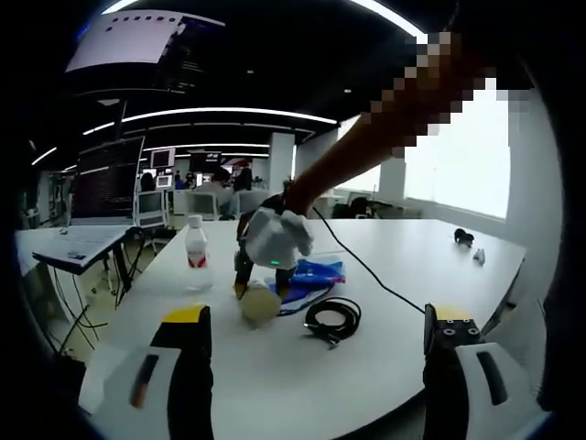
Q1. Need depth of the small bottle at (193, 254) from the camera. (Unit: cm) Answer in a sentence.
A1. Seen from the camera, the small bottle at (193, 254) lies at a depth of 36.6cm.

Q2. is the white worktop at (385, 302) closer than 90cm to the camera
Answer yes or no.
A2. Yes

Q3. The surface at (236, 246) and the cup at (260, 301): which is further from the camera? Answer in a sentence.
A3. Comparing the surface at (236, 246) with the cup at (260, 301), the object at greater depth is the surface at (236, 246).

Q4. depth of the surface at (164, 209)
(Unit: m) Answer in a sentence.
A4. The range from the camera to the surface at (164, 209) is 2.245m.

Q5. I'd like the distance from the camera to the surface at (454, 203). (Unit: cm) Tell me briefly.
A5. From the lens, the surface at (454, 203) is about 208.5cm away.

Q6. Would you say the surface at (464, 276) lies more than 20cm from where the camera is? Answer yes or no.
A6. Yes

